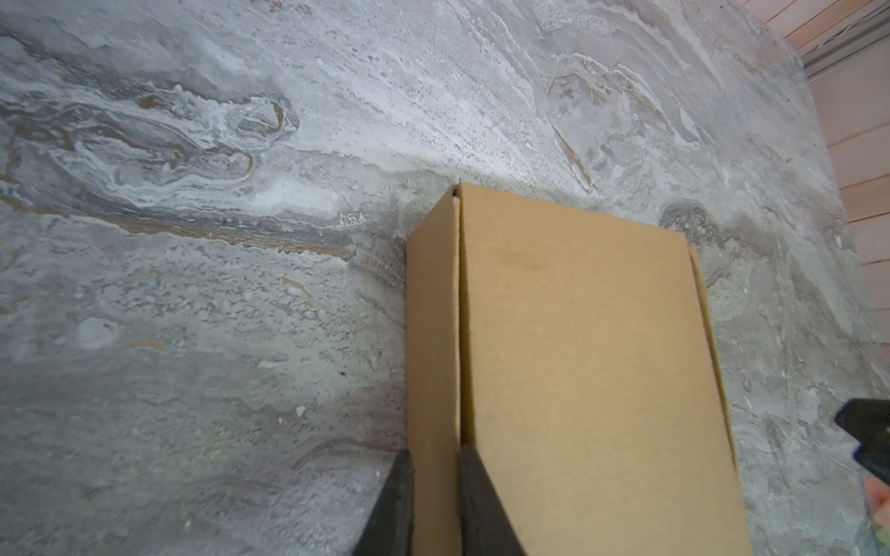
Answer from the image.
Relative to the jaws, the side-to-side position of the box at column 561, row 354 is 0.044m to the right.
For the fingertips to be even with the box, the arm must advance 0.026m.
